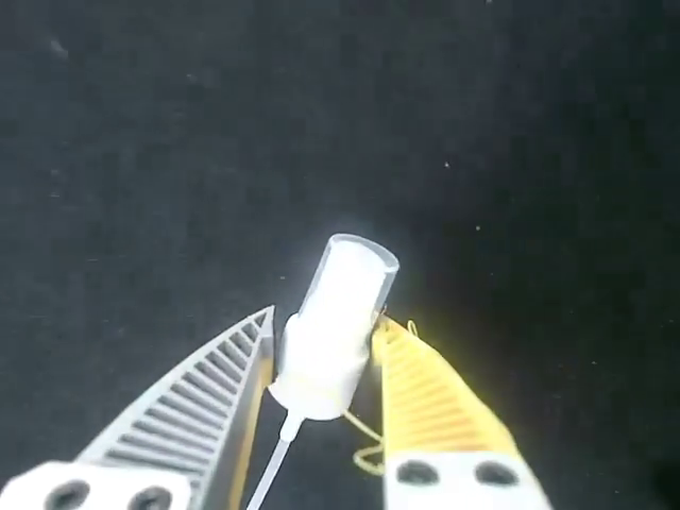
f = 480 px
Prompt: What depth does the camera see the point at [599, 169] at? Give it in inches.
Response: around 5.0 inches

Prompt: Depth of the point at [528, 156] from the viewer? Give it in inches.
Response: around 5.0 inches

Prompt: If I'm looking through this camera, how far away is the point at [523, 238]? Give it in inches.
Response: around 5.3 inches

